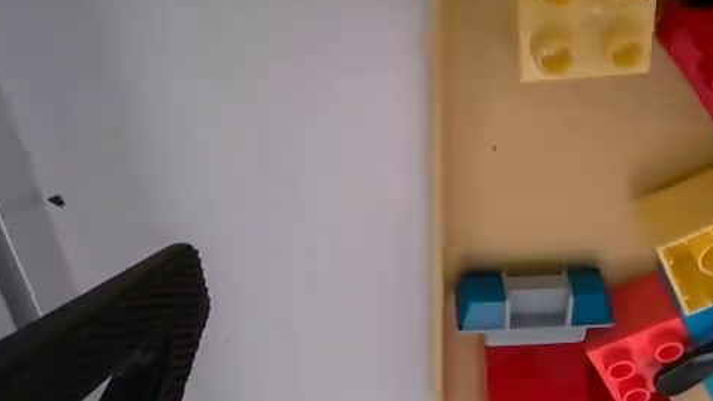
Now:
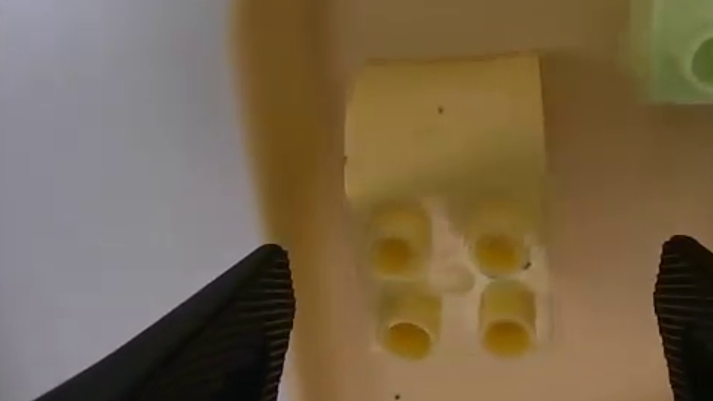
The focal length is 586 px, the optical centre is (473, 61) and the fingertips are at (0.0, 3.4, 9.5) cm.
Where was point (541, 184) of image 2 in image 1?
out of view
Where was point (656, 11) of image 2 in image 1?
out of view
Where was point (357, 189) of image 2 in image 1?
out of view
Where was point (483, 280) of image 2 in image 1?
[618, 8]
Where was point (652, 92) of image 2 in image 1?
out of view
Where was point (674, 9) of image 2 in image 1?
out of view
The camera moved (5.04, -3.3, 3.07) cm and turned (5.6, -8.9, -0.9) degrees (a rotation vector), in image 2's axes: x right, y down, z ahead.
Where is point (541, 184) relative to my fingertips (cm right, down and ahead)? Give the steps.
Same point in image 1: out of view, so can't triangulate
Depth by eye ≈ 8.8 cm
Right of the camera = (x - centre x) × depth / focal length = (541 - 473) × 8.8 / 586 = 1.0 cm
Down from the camera = (y - centre y) × depth / focal length = (184 - 61) × 8.8 / 586 = 1.8 cm
From the fingertips = (right, down, depth) - fingertips = (1.0, 1.8, 8.8) - (0.0, 3.4, 9.5) = (1.0, -1.6, -0.7) cm
Is that point where the fingertips would close? maybe
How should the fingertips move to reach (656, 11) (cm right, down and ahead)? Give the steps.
Same point in image 1: out of view, so can't triangulate
Depth by eye ≈ 8.1 cm
Right of the camera = (x - centre x) × depth / focal length = (656 - 473) × 8.1 / 586 = 2.5 cm
Down from the camera = (y - centre y) × depth / focal length = (11 - 61) × 8.1 / 586 = -0.7 cm
From the fingertips = (right, down, depth) - fingertips = (2.5, -0.7, 8.1) - (0.0, 3.4, 9.5) = (2.5, -4.1, -1.4) cm
Is that point where the fingertips would close? no
